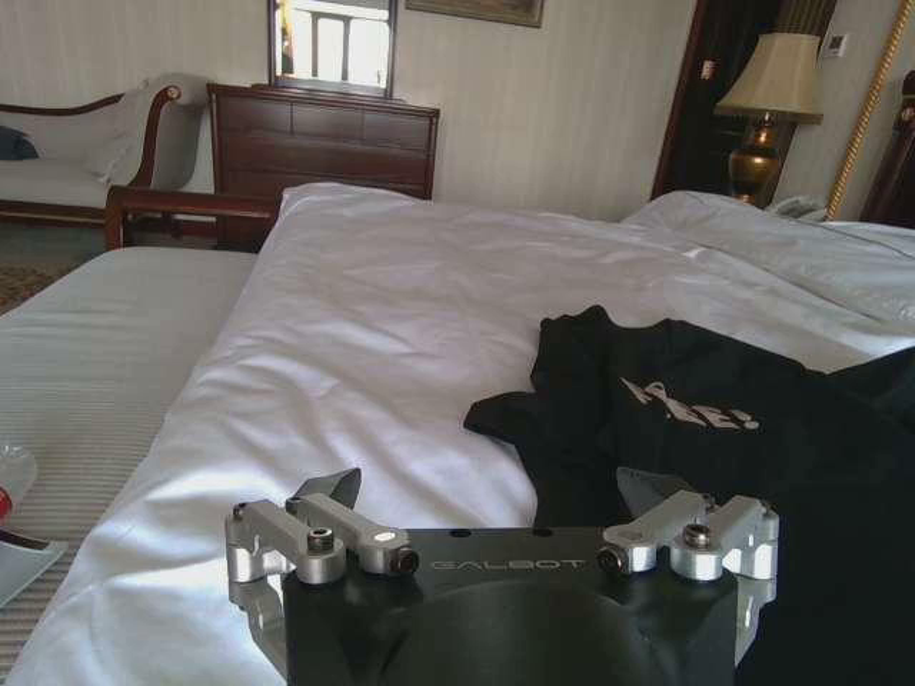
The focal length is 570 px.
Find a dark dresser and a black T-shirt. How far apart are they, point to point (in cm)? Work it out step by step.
Dark dresser: pixel (280, 139), depth: about 291.3 cm
Black T-shirt: pixel (678, 399), depth: about 60.3 cm
Gap in the image plane: about 164.0 cm
Depth gap = 291.3 - 60.3 = 231.0 cm
Total distance = sqrt(gap in the image plane^2 + depth gap^2) = sqrt(164.0^2 + 231.0^2) = 283.3 cm
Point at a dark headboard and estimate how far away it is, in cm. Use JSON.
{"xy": [891, 199], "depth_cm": 207.0}
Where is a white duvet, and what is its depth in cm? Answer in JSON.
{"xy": [389, 310], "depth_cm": 74.7}
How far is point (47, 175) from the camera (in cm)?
267.1
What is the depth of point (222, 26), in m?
3.07
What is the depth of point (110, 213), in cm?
153.4
